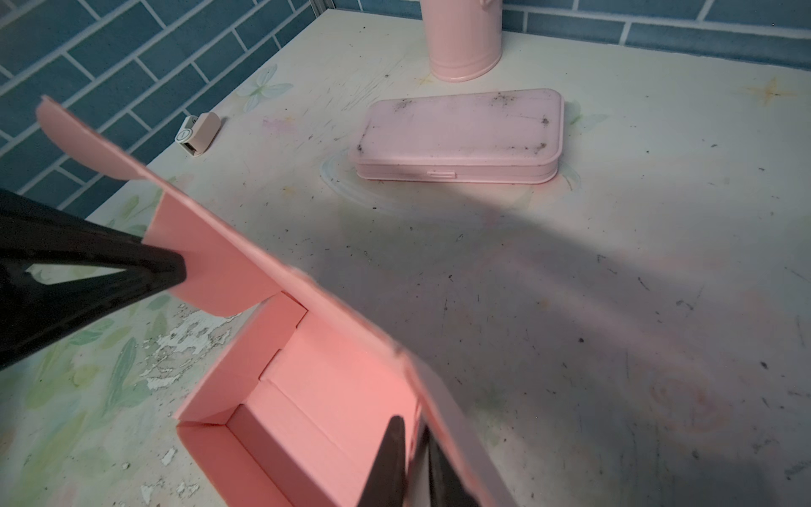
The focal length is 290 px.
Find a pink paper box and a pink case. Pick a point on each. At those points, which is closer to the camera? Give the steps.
Pink paper box: pixel (285, 414), depth ~ 21.6 cm
Pink case: pixel (477, 138), depth ~ 26.2 cm
Comparison: 21.6 < 26.2
Answer: pink paper box
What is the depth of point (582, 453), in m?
0.170
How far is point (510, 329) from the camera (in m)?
0.211
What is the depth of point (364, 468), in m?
0.189
